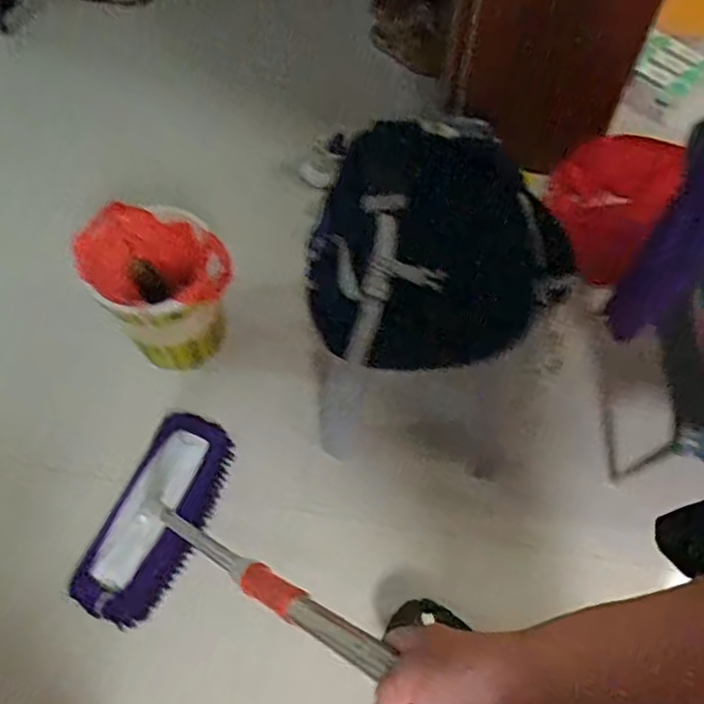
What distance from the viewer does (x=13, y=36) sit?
2.076 meters

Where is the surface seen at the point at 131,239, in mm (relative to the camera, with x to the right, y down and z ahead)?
(-434, -221, 1269)

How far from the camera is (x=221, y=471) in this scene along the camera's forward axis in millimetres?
1263

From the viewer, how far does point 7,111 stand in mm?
2193

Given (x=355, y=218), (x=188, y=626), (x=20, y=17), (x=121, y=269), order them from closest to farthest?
(x=355, y=218)
(x=188, y=626)
(x=121, y=269)
(x=20, y=17)

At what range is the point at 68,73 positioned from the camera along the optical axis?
2.198 metres

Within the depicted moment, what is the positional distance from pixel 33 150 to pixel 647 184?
198.9 centimetres

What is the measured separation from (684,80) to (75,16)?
1874mm

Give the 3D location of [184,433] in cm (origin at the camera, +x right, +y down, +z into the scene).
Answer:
(-33.1, 16.1, 127.7)

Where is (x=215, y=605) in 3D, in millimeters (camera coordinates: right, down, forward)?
(-247, 459, 1169)

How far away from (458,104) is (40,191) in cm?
147.2

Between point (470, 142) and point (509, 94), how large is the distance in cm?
51.5

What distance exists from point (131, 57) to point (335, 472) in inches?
63.77

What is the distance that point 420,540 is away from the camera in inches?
48.12

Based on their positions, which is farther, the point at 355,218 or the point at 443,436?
the point at 443,436

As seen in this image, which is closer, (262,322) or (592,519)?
(592,519)

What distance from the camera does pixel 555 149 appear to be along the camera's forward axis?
152.9 cm

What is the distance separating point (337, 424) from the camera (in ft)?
4.425

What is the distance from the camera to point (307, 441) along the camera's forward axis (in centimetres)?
132.6

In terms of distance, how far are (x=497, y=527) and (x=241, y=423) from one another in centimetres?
54.7

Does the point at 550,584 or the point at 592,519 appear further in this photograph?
the point at 592,519

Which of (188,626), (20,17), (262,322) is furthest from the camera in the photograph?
(20,17)

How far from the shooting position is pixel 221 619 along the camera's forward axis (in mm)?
1160
